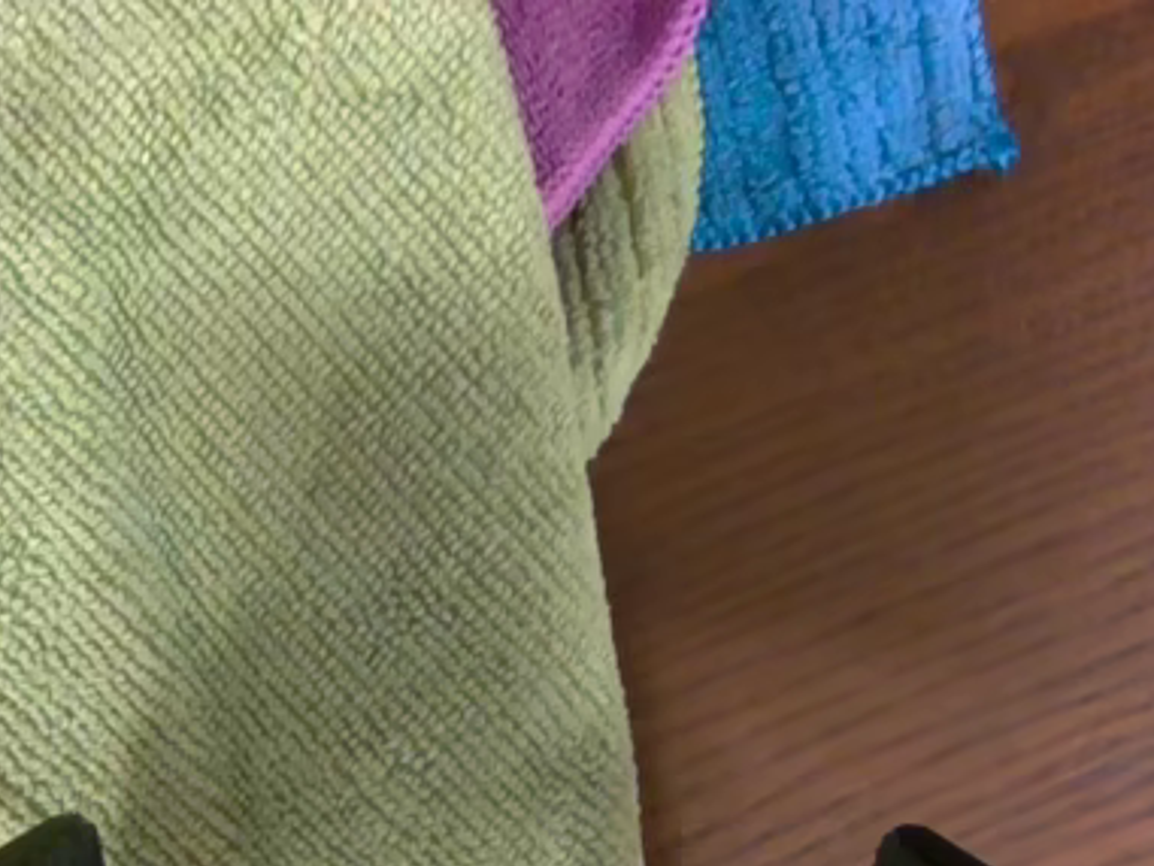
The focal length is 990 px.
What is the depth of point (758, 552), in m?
0.150
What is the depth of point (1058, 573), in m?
0.147
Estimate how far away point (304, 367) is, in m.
0.109
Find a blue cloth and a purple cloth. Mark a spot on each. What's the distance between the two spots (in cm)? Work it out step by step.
Blue cloth: pixel (846, 80), depth ≈ 14.9 cm
Purple cloth: pixel (598, 49), depth ≈ 13.1 cm
Offset in the image plane ≈ 4.0 cm
Depth offset = 14.9 − 13.1 = 1.8 cm
Total distance = √(offset in the image plane² + depth offset²) = √(4.0² + 1.8²) = 4.4 cm
